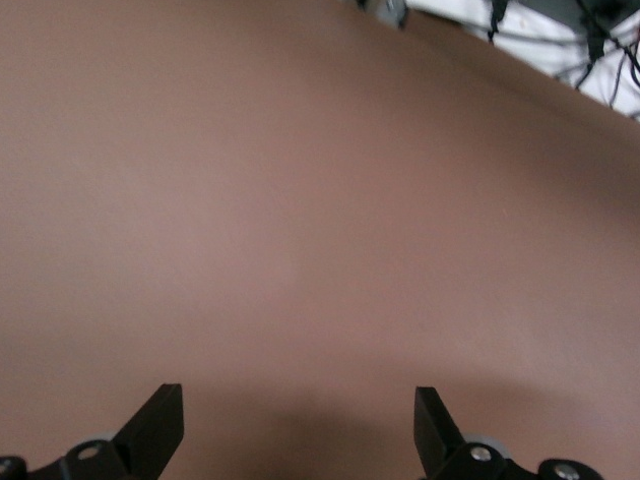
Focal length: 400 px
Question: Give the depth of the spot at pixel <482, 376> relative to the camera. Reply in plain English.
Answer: The camera is 34.6cm from the spot at pixel <482, 376>.

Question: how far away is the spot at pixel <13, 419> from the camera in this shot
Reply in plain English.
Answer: That's 26.9cm.

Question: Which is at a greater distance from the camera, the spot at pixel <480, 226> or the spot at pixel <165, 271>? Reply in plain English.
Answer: That's the spot at pixel <480, 226>.

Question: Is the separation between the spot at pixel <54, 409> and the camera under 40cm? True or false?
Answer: true

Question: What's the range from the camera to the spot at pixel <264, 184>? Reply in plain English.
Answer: It's about 33.1cm away.

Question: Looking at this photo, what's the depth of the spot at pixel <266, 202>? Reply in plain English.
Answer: Maybe 32.9cm.

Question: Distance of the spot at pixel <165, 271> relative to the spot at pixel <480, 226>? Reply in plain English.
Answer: Straight line: 28.0cm.

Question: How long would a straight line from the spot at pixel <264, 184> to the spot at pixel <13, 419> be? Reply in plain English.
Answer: roughly 24.4cm

